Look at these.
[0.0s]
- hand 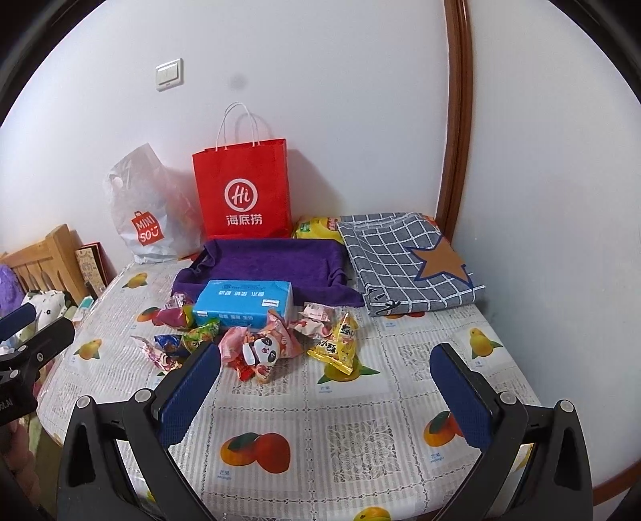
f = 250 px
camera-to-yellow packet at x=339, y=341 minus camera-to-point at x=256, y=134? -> about -23 cm
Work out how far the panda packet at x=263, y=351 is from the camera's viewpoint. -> about 29 cm
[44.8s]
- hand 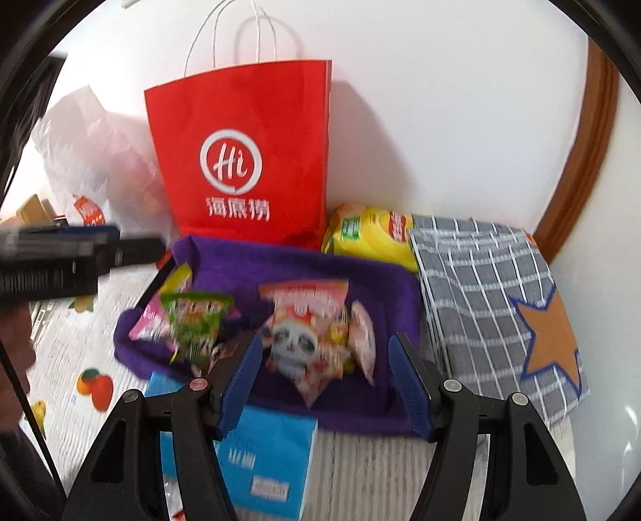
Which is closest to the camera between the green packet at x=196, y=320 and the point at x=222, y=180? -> the green packet at x=196, y=320
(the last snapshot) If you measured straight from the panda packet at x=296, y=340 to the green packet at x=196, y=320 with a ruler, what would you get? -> about 9 cm
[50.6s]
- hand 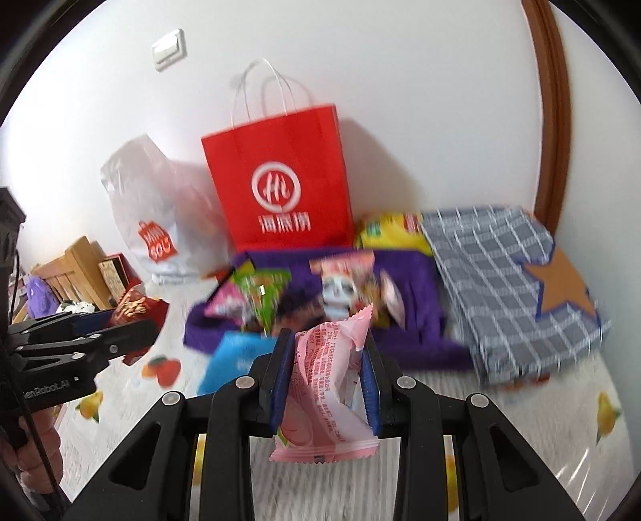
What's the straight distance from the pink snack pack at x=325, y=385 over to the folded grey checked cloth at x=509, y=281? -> about 35 cm
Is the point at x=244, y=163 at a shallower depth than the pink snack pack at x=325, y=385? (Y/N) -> N
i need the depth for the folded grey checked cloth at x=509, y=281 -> about 30 cm
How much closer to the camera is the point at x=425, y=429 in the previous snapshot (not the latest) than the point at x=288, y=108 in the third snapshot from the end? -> 46 cm
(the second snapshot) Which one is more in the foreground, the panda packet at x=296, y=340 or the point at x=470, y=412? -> the point at x=470, y=412
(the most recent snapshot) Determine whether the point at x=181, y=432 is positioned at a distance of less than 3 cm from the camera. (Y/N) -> N
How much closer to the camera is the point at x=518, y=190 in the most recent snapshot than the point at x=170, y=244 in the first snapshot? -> 15 cm
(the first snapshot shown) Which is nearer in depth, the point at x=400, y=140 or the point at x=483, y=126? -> the point at x=483, y=126
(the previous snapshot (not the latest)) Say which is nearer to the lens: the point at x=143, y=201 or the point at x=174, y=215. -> the point at x=143, y=201
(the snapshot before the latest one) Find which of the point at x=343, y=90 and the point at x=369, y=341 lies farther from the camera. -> the point at x=343, y=90
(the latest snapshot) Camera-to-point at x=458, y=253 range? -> about 34 cm
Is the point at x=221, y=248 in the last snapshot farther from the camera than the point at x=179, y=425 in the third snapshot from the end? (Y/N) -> Y
